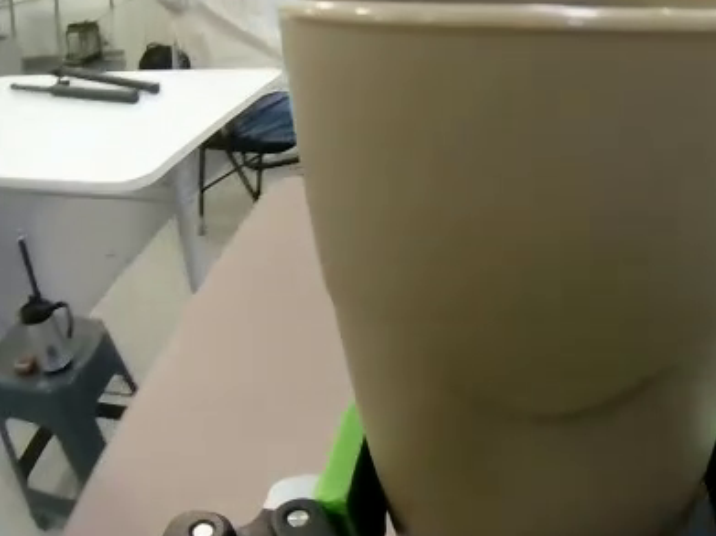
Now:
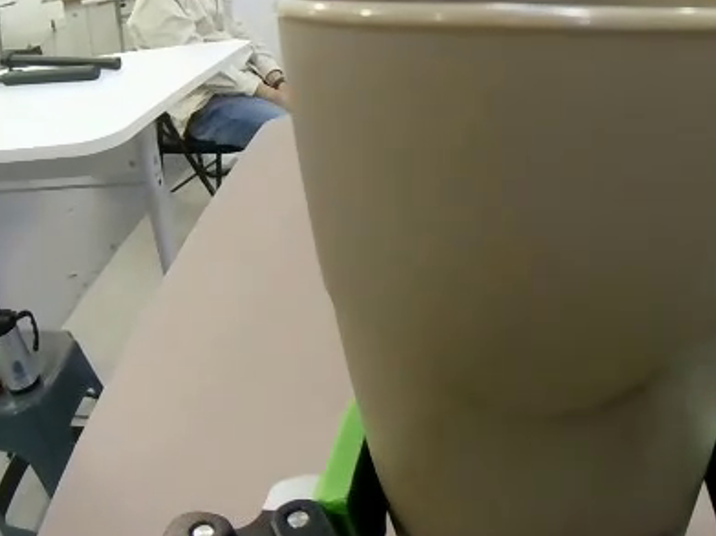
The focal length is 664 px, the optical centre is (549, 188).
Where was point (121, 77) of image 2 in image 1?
[160, 102]
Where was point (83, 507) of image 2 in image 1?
[96, 519]
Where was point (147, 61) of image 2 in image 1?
[186, 84]
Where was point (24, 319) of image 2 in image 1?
[60, 309]
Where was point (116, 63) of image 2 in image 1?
[155, 86]
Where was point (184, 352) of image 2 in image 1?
[175, 410]
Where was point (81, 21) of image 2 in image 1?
[136, 5]
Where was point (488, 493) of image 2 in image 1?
on the gripper
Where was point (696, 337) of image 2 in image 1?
on the gripper
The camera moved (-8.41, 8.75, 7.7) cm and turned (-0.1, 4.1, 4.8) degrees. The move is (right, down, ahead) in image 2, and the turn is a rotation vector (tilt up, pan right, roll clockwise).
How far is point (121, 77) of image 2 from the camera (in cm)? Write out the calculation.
Match in image 1: (160, 102)
Lens distortion: too large to triangulate
Estimated depth ≈ 89.5 cm
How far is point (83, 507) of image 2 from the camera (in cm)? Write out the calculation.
Match in image 1: (96, 519)
Lens distortion: too large to triangulate
Estimated depth ≈ 17.8 cm
